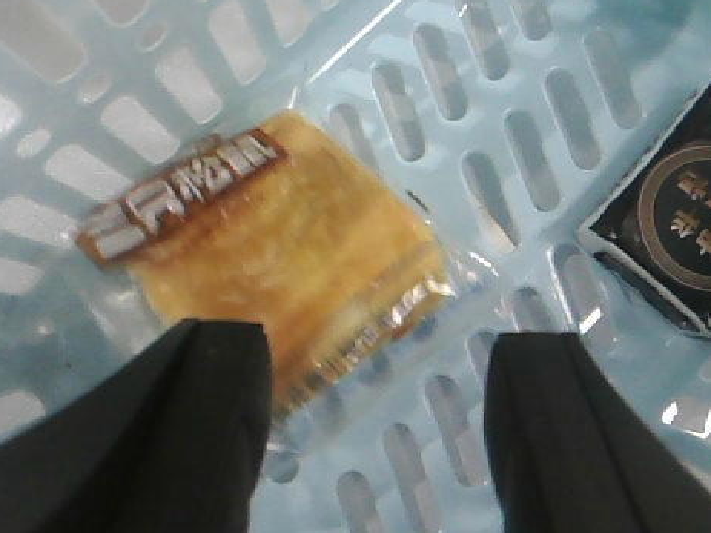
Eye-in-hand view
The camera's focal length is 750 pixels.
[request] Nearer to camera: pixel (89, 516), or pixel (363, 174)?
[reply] Pixel (89, 516).
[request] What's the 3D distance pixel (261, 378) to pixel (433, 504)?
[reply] About 6.6 inches.
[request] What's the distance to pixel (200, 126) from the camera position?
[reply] About 9.9 inches.
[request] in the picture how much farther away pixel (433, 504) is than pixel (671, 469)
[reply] About 7.1 inches.
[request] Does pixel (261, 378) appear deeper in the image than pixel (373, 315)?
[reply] No.
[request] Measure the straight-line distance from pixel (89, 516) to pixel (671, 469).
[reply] About 2.4 inches.
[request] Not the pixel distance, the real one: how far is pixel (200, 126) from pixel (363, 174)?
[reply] About 2.4 inches.
